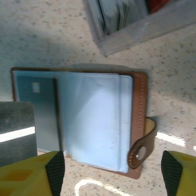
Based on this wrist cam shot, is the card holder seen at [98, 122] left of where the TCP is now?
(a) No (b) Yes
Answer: b
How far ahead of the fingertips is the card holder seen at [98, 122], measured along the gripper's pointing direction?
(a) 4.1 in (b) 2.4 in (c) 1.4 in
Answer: b
